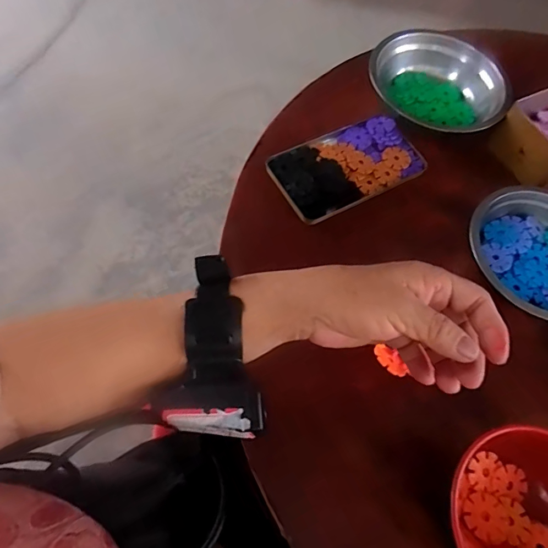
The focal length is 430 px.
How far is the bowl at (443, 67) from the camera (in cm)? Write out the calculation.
Edge pixels: (373, 49), (505, 114)
Actual span ≈ 17.6 cm
Apparent span = √((505 - 373)² + (114 - 49)²) = 147 px
Distance = focal length × actual span / apparent span = 430 × 17.6 / 147 = 51.5 cm
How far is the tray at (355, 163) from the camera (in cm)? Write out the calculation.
Edge pixels: (284, 195), (406, 138)
Actual span ≈ 15.1 cm
Apparent span = √((406 - 284)² + (195 - 138)²) = 135 px
Distance = focal length × actual span / apparent span = 430 × 15.1 / 135 = 48.1 cm
